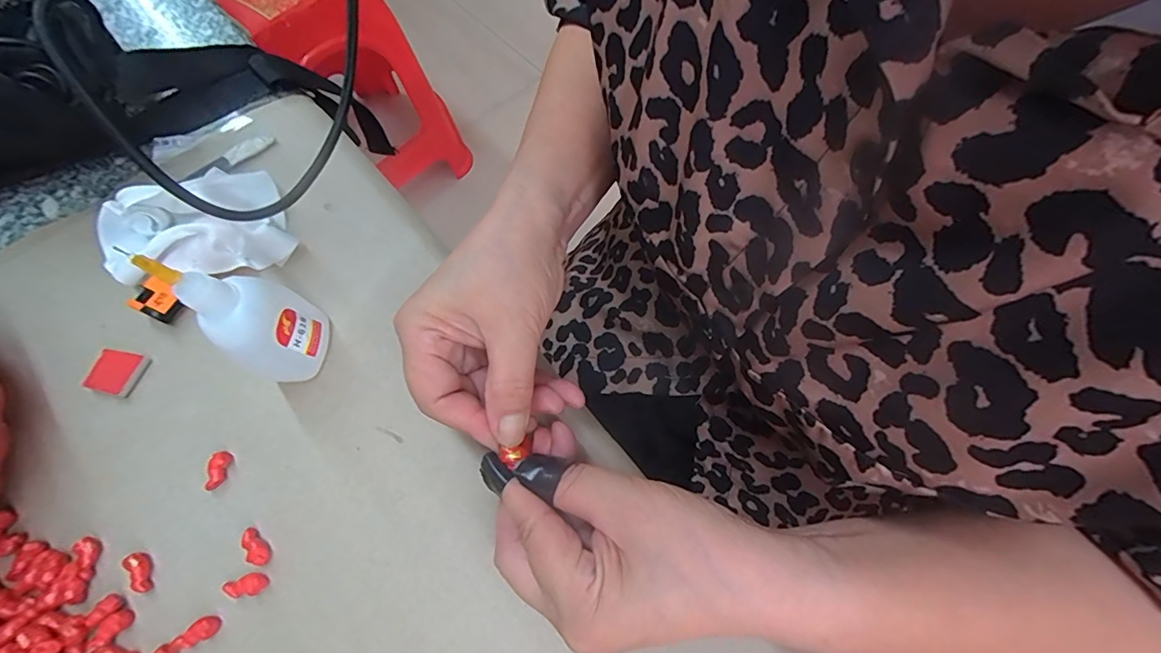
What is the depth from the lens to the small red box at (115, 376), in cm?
27.5
